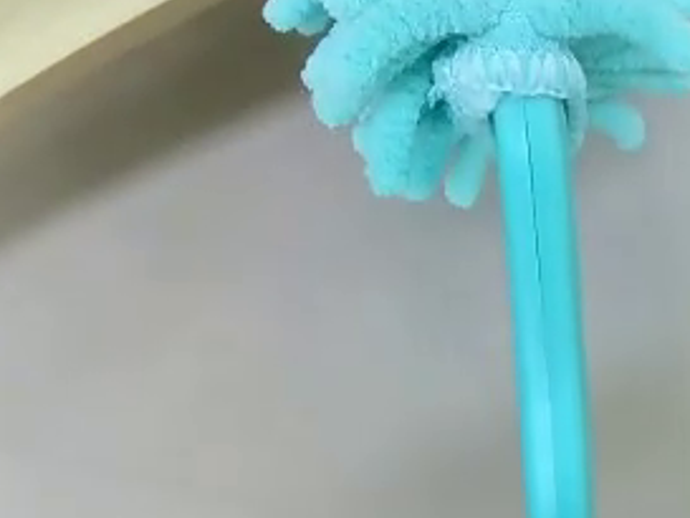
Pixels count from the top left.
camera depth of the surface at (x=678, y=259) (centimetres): 32
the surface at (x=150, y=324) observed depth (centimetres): 40
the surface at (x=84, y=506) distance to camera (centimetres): 41
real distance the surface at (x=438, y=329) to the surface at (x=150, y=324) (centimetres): 13
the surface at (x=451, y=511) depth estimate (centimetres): 35
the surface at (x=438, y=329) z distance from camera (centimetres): 35
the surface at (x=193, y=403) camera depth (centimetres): 39
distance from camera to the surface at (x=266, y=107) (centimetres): 38
